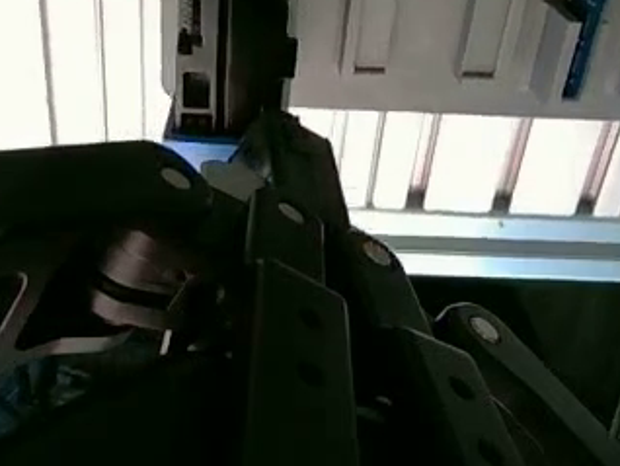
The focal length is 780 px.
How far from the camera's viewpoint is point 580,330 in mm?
1471

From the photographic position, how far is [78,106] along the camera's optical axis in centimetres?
31.9

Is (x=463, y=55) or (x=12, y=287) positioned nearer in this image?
(x=12, y=287)

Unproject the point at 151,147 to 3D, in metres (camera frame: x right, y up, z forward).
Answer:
(-0.025, 0.013, 0.117)

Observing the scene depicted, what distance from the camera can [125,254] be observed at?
10.7 centimetres

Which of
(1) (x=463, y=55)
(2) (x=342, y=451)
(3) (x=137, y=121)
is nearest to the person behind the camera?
(2) (x=342, y=451)

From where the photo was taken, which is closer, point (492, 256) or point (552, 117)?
point (552, 117)

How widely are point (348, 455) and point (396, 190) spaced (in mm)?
281

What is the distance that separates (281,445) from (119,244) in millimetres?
44

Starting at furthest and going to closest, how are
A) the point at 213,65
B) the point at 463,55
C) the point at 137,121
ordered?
the point at 137,121 → the point at 463,55 → the point at 213,65

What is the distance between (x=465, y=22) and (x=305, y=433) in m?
0.252

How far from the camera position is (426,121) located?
0.335 metres

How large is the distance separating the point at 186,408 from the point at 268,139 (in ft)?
0.255

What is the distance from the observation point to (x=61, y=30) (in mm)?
299

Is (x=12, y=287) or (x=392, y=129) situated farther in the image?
(x=392, y=129)

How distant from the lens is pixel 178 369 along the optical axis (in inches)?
3.46

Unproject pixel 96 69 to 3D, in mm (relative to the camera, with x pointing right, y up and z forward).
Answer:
(-88, 67, 309)

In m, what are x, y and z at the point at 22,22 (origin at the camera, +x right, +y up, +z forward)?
(-0.115, 0.084, 0.296)

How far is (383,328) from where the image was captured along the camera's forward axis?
0.110 m

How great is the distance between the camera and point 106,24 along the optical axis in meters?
0.300

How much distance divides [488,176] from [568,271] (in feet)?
0.231

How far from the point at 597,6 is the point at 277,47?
0.174 m

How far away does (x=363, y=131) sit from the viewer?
13.20 inches
